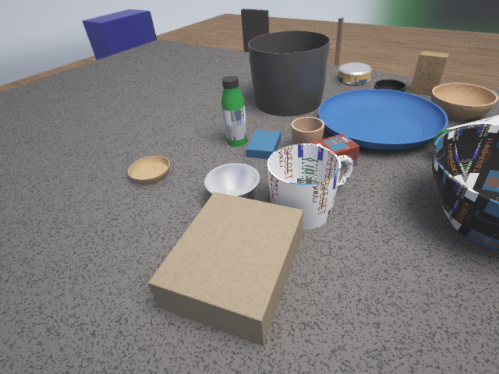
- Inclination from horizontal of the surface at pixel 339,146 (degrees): 0
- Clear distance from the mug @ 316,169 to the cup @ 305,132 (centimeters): 8.6
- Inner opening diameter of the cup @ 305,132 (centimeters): 5.2
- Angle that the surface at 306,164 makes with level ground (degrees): 87
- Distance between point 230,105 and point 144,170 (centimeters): 20.0
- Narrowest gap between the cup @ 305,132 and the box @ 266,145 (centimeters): 3.1
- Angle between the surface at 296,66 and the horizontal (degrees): 89
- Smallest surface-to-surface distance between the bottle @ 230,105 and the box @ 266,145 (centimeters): 1.4
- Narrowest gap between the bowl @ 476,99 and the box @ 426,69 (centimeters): 3.0
